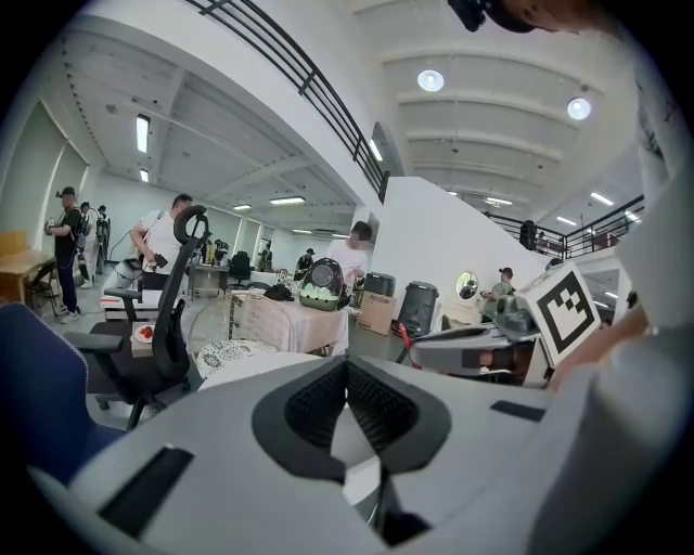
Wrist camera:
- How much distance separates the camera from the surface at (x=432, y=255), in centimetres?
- ~333.5 centimetres
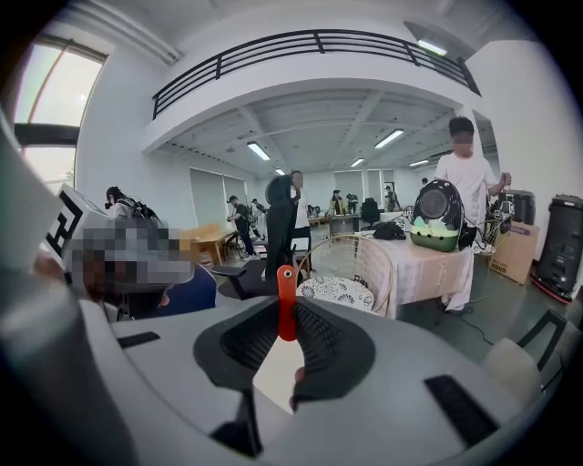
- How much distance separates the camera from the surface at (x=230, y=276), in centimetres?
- ~72.0 centimetres
